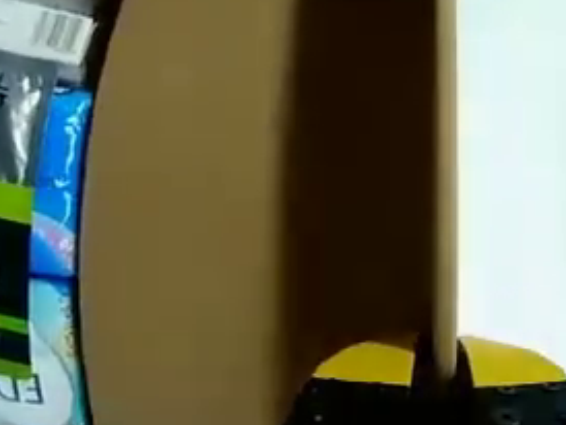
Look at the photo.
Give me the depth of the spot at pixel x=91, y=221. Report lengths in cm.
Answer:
18.4 centimetres.
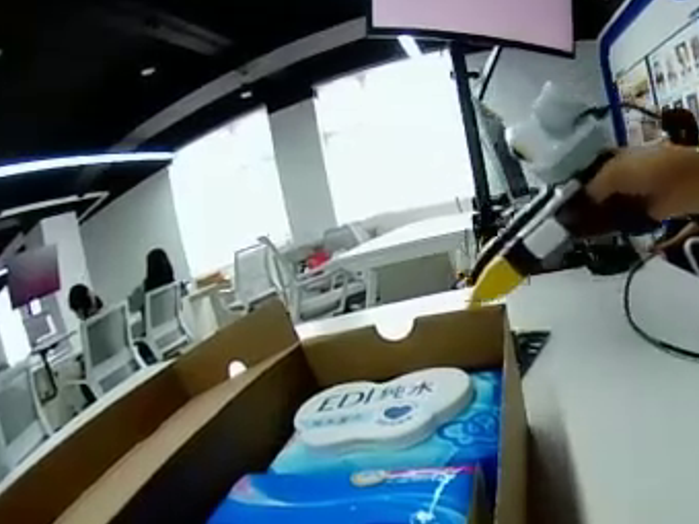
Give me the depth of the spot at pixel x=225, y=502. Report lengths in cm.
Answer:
18.7 centimetres.
